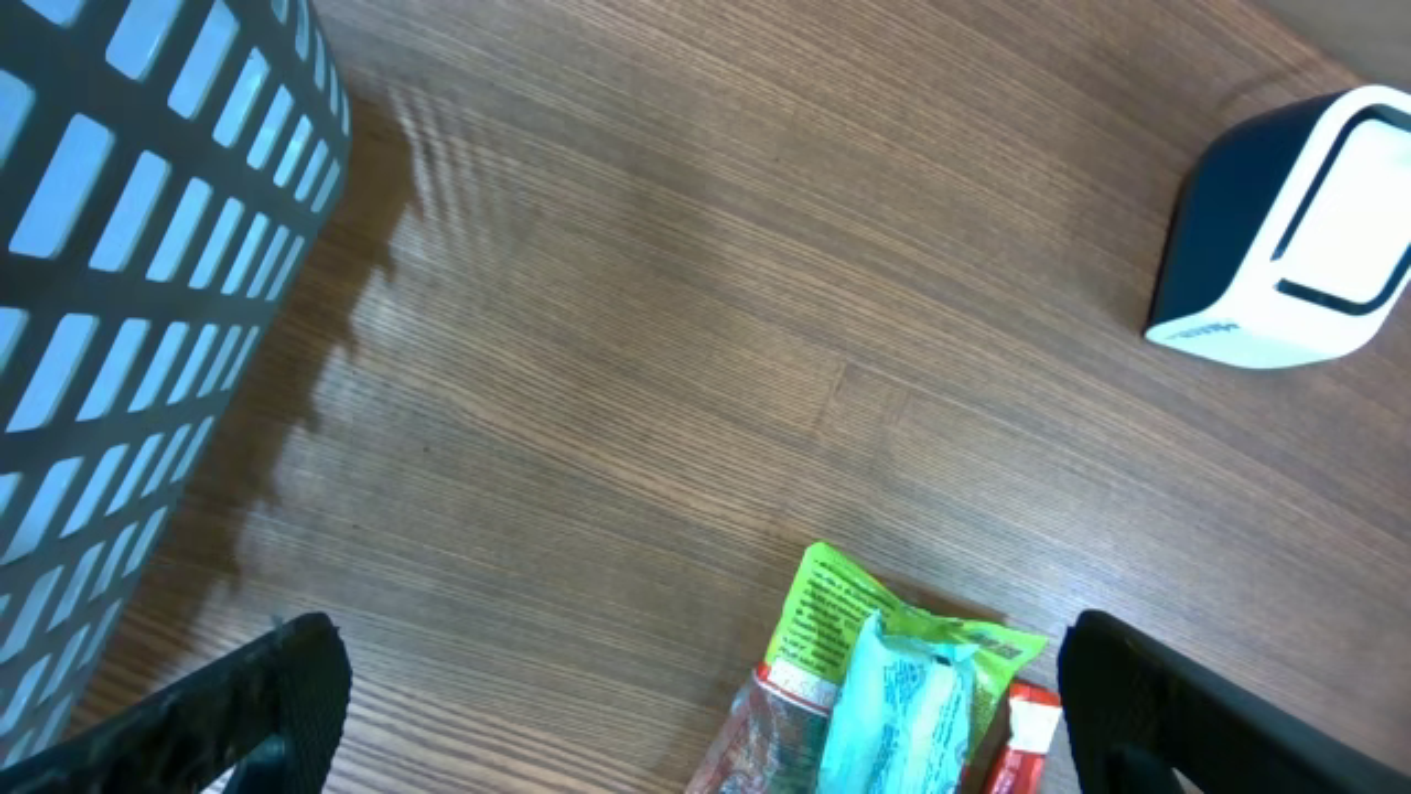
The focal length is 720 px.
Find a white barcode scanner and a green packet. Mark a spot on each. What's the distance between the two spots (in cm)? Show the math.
White barcode scanner: pixel (1286, 265), depth ~ 32.3 cm
Green packet: pixel (834, 594), depth ~ 33.5 cm
Offset across the image ~ 25.5 cm
Depth offset = 33.5 - 32.3 = 1.2 cm
Distance = sqrt(offset across the image**2 + depth offset**2) = sqrt(25.5**2 + 1.2**2) = 25.5 cm
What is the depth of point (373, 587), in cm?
31.7
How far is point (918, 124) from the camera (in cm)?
35.9
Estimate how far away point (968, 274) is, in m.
0.367
